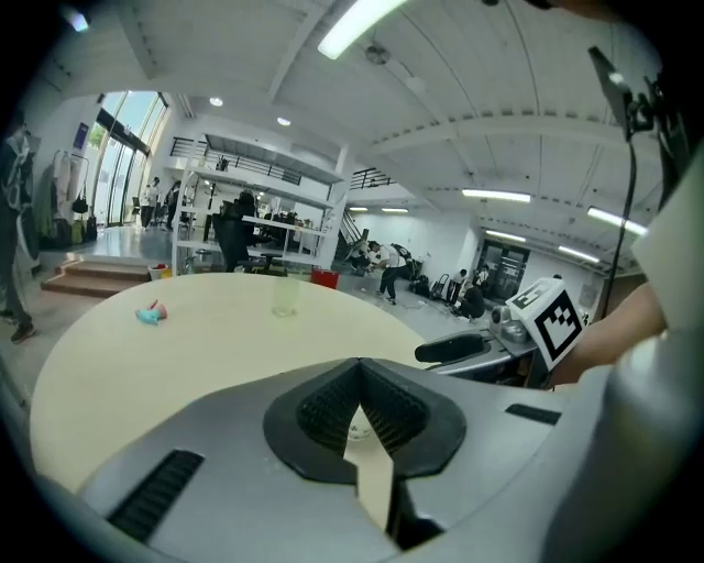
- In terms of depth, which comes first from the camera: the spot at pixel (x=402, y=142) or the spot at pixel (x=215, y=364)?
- The spot at pixel (x=215, y=364)
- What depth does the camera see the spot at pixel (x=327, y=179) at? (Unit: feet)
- Around 7.2 ft
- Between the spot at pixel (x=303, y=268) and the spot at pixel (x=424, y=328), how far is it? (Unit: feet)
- Around 6.9 ft
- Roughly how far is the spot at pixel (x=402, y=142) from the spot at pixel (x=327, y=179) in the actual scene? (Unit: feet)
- Around 4.2 ft
